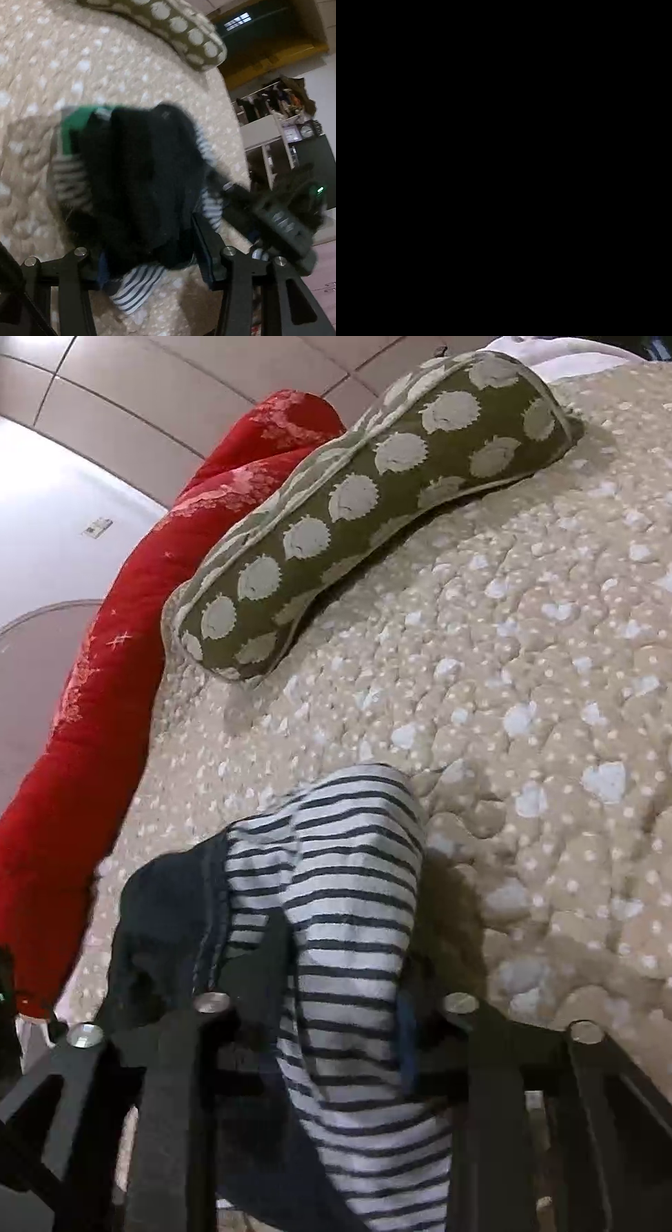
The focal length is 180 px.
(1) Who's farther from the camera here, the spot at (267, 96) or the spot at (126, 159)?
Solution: spot at (267, 96)
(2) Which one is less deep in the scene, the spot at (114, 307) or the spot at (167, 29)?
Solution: spot at (114, 307)
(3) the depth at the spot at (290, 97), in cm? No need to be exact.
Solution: 157
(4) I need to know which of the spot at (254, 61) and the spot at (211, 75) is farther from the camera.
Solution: spot at (254, 61)
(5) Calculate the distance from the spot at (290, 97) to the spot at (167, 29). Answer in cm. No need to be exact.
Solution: 202
